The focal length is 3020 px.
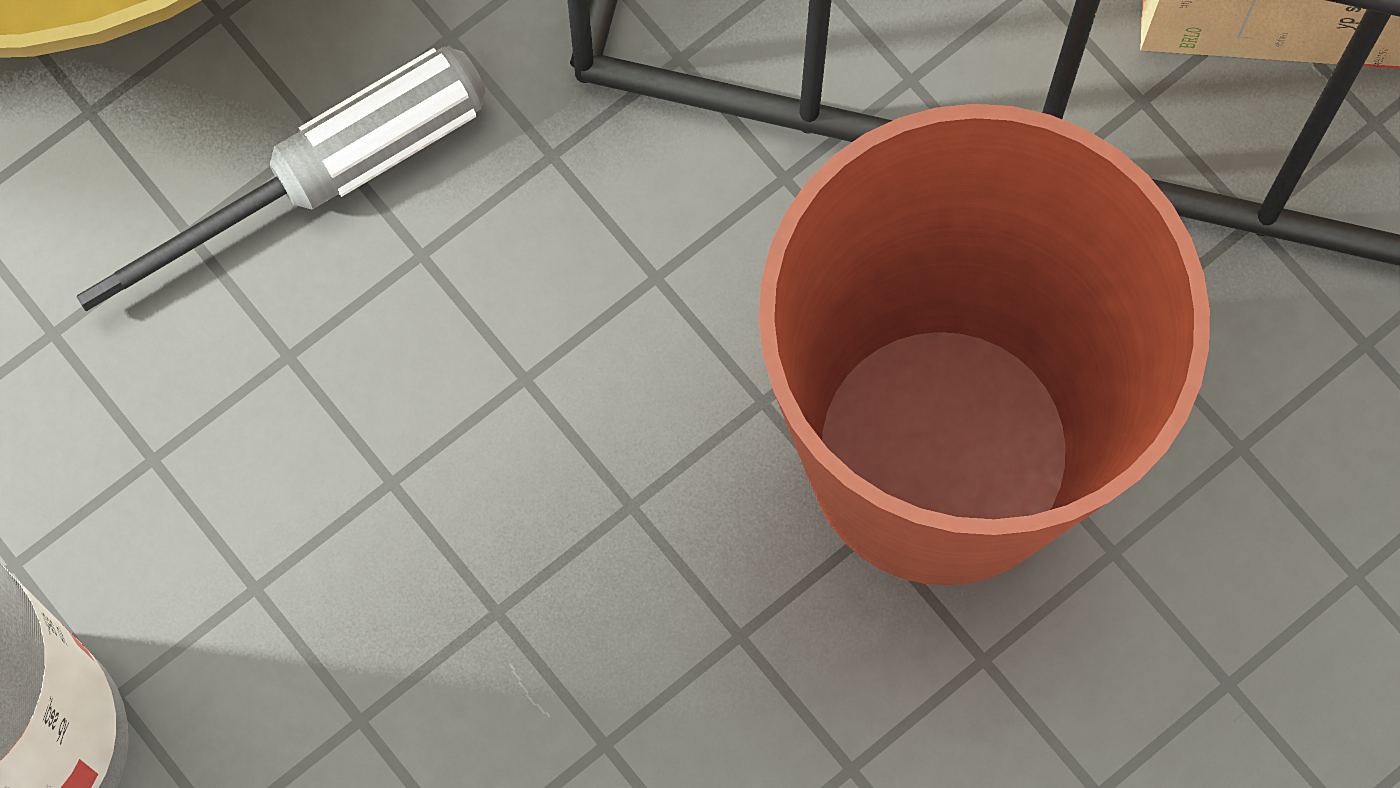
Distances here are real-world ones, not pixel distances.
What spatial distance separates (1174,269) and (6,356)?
267 mm

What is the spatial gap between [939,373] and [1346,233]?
9.8cm

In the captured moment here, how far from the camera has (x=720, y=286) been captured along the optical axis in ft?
2.255

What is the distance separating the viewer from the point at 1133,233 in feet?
1.958

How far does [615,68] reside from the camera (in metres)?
0.693

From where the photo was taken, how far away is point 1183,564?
2.197 feet

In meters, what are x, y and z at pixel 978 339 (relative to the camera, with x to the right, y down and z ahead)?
(0.063, -0.012, 0.680)

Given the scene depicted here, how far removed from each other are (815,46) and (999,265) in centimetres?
6.1

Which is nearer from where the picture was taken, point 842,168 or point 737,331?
point 842,168

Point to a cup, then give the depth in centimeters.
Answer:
(979, 335), 67.8 centimeters

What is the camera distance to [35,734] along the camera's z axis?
57.8 cm

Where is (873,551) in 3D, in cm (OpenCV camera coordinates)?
(3.7, 3.4, 64.3)

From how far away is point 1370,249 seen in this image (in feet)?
2.238

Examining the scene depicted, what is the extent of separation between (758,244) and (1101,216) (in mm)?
109

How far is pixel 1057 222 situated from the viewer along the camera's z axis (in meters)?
0.617

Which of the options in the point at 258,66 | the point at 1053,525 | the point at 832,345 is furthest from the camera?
the point at 258,66

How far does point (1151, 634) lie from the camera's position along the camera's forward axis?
0.665 m

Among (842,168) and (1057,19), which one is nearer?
(842,168)
